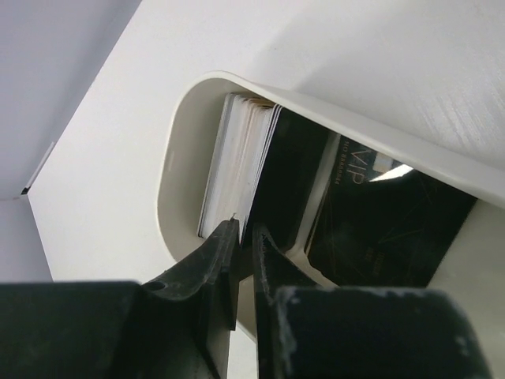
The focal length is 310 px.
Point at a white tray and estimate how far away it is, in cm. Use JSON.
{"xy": [470, 272], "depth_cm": 14.5}
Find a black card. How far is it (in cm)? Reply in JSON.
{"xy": [388, 223], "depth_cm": 15.2}
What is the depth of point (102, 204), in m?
0.383
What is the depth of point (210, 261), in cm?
9.3
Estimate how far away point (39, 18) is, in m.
0.284
